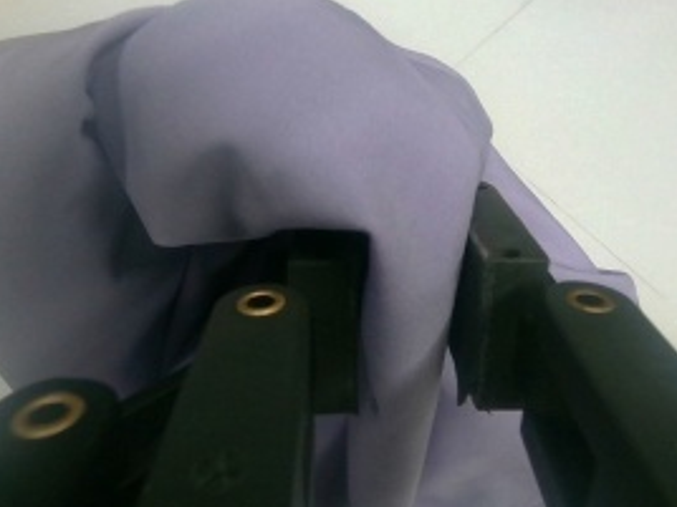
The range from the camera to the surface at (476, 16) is 262 mm.
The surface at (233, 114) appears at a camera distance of 78 mm.
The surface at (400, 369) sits 83 mm from the camera.
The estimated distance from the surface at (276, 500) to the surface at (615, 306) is 51 mm.
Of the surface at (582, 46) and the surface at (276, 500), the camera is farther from the surface at (582, 46).
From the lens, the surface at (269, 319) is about 71 mm away.
